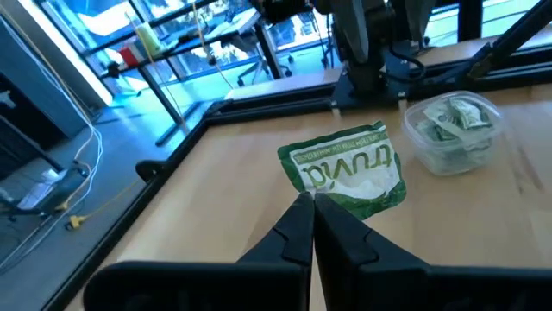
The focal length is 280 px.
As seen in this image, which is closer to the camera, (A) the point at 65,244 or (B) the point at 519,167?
(B) the point at 519,167

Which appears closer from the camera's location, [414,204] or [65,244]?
[414,204]

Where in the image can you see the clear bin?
(449, 130)

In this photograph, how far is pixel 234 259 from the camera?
0.34 m

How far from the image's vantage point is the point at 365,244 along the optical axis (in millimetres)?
66

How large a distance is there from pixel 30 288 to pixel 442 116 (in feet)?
8.16

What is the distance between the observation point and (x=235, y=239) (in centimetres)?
36.0

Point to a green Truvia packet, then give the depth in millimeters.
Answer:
[350,169], 119 millimeters

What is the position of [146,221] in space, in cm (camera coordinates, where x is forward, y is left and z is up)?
(46.2, 22.0, -10.5)

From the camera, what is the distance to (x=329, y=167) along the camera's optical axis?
11.8 cm

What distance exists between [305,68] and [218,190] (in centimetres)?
219.2

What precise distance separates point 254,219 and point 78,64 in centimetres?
483.3

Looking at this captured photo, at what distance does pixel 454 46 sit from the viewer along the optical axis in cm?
48.8

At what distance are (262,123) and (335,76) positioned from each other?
0.571 ft

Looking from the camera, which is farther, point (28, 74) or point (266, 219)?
point (28, 74)

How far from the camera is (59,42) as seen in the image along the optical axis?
12.438ft

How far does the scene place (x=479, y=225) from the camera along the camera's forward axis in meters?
0.26

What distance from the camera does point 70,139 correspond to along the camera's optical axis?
3893 mm

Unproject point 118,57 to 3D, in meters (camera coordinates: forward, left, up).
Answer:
(2.269, 1.311, 0.826)
